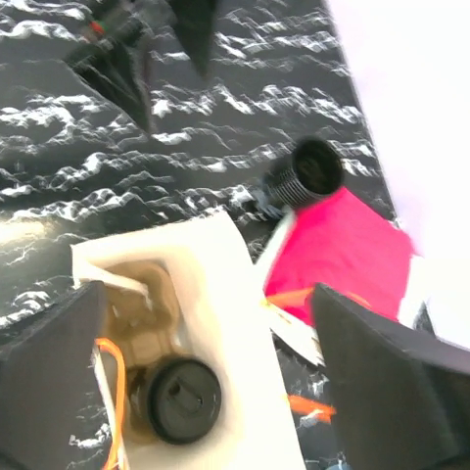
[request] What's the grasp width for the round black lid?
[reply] 7.8 cm
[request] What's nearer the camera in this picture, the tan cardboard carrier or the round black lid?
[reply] the round black lid
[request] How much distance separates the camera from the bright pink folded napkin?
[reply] 58.6 cm
